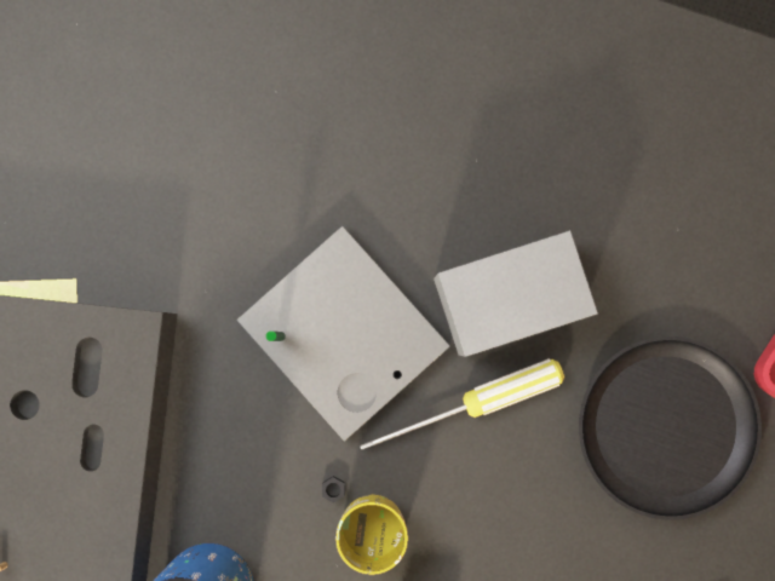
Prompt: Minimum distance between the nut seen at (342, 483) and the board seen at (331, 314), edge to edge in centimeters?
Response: ~2.8 centimetres

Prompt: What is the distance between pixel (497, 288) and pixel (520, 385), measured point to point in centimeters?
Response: ~8.7 centimetres

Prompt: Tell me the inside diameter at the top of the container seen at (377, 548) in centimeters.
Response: ~4.6 centimetres

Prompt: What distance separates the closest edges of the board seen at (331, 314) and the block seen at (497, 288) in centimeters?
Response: ~0.5 centimetres

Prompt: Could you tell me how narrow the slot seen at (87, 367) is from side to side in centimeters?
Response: ~1.8 centimetres

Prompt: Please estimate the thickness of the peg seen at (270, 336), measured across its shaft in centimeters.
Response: ~0.7 centimetres

